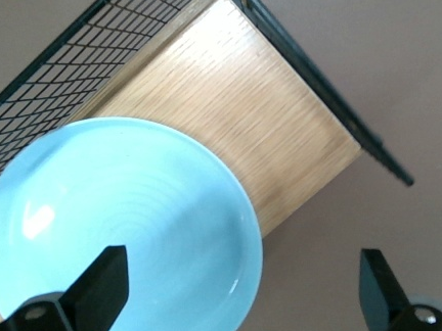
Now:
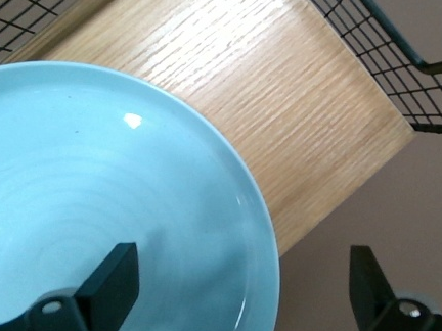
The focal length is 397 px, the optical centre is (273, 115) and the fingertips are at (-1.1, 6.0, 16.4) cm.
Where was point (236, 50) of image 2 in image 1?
[232, 95]
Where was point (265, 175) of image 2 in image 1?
[255, 180]
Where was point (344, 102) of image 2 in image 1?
[309, 130]
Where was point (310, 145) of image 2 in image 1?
[285, 160]
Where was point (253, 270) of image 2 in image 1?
[245, 244]
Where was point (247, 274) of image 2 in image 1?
[242, 248]
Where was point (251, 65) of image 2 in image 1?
[242, 106]
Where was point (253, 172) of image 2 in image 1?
[244, 180]
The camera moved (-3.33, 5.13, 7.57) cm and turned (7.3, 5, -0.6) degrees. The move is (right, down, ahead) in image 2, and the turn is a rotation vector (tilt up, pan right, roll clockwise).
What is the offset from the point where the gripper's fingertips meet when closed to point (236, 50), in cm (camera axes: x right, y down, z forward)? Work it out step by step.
In image 1: (232, 95)
Lens distortion: small
Corrected for the turn = (232, 95) rotated by (-7.3, -5, 0.6) degrees = (196, 145)
Parallax in y = 145 - 50 = 95 px
Pixels from centre = 145 - 115 = 30 px
Depth = (focal length * move down - pixels from centre * move ahead) / parallax = (397 * 5.13 - 30 * 7.57) / 95 = (2036.61 - 227.1) / 95 = 1809.51 / 95 = 19.0 cm
Right of the camera = (x - centre x) * depth / focal length = (236 - 273) * 19.0 / 397 = -1.8 cm
Down from the camera = (y - centre y) * depth / focal length = (50 - 115) * 19.0 / 397 = -3.1 cm
From the fingertips = (right, down, depth) - fingertips = (-1.8, -3.1, 19.0) - (-1.1, 6.0, 16.4) = (-0.7, -9.1, 2.6) cm
Between the fingers? no
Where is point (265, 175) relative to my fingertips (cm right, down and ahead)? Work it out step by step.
In image 1: (255, 180)
Lens distortion: small
Corrected for the turn = (255, 180) rotated by (-7.3, -5, 0.6) degrees = (218, 234)
Parallax in y = 234 - 175 = 59 px
Pixels from centre = 234 - 115 = 119 px
Depth = (focal length * move down - pixels from centre * move ahead) / parallax = (397 * 5.13 - 119 * 7.57) / 59 = (2036.61 - 900.83) / 59 = 1135.78 / 59 = 19.3 cm
Right of the camera = (x - centre x) * depth / focal length = (265 - 273) * 19.3 / 397 = -0.4 cm
Down from the camera = (y - centre y) * depth / focal length = (175 - 115) * 19.3 / 397 = 2.9 cm
From the fingertips = (right, down, depth) - fingertips = (-0.4, 2.9, 19.3) - (-1.1, 6.0, 16.4) = (0.7, -3.1, 2.9) cm
Between the fingers? no
